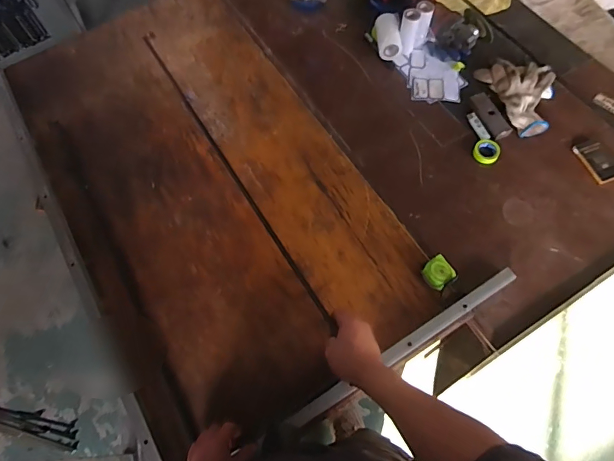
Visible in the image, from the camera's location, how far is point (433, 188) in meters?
0.88

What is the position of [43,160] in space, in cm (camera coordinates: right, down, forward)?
(-62.2, -16.5, 95.6)

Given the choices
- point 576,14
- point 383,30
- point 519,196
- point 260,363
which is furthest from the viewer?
point 576,14

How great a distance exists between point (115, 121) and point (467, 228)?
0.84 meters

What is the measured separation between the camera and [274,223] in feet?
2.82

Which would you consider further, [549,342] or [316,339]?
[549,342]

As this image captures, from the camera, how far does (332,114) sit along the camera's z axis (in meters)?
0.96

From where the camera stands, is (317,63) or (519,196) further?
(317,63)

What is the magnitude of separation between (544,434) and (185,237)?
132.0 cm

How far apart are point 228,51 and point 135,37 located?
25.7cm

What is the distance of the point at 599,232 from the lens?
81.8cm

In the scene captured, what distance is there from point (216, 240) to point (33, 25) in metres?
1.47

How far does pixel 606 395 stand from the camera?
1.36 meters

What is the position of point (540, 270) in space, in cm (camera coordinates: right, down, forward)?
(46.2, 7.8, 80.0)

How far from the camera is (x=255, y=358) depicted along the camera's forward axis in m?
0.77

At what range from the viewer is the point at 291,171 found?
36.06 inches

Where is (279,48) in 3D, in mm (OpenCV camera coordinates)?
(-72, -474, 1056)

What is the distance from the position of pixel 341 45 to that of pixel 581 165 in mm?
639

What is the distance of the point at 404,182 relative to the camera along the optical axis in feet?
2.92

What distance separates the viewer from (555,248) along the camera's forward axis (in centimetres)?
81.3

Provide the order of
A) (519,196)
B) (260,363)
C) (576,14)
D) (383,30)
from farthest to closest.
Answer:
(576,14) > (383,30) > (519,196) > (260,363)

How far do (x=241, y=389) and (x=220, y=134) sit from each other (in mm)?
574

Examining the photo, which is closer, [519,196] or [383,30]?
[519,196]
